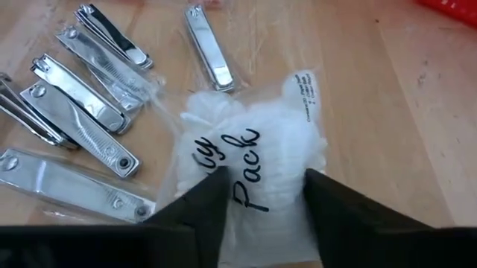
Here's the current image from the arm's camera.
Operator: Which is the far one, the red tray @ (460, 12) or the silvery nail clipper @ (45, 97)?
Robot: the red tray
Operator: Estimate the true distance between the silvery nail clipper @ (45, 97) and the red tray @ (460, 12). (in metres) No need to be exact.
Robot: 0.28 metres
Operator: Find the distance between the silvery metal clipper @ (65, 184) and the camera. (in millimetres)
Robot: 113 millimetres
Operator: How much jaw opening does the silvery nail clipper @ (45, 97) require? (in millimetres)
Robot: 14 millimetres
